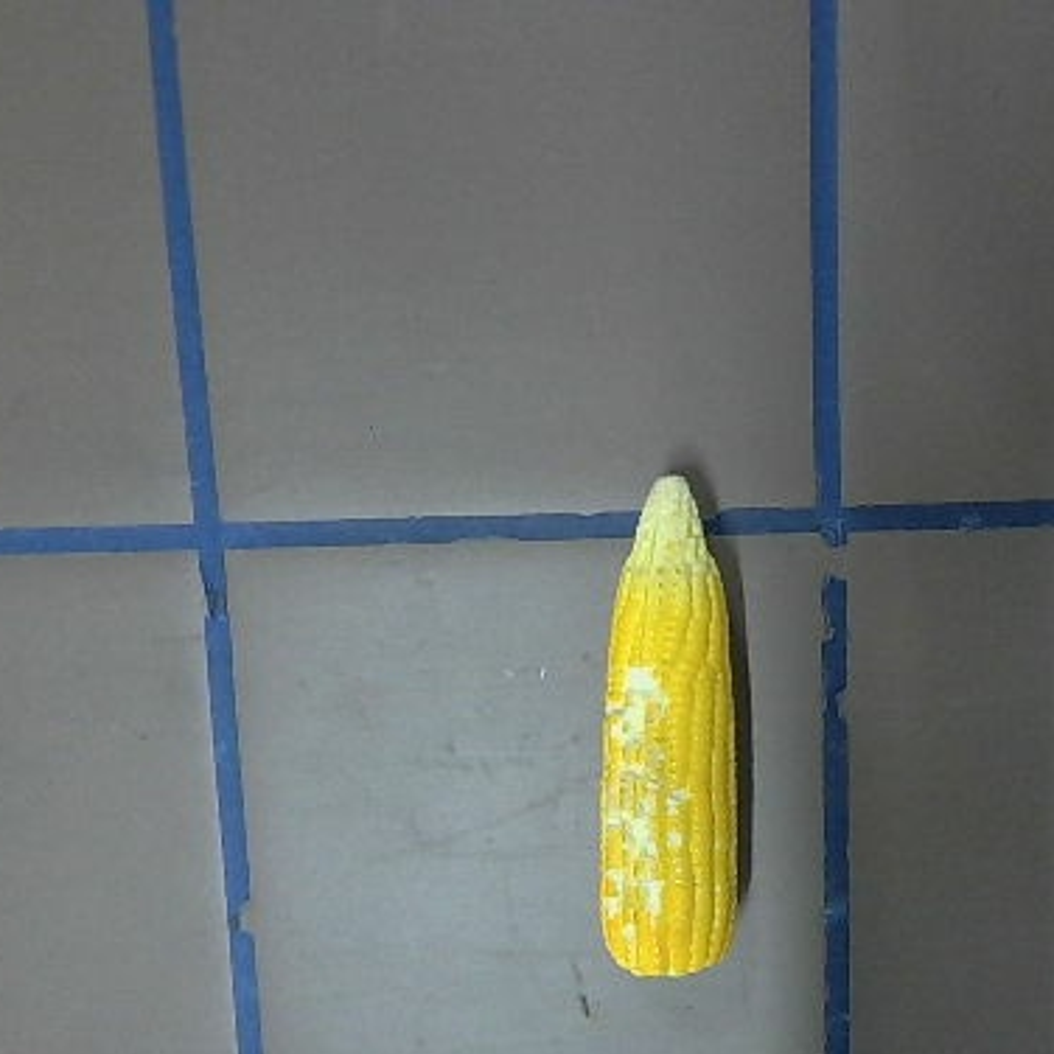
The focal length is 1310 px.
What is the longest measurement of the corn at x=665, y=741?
approx. 0.181 meters
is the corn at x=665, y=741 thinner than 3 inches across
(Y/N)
Y
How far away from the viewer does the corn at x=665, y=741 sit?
approx. 0.464 meters
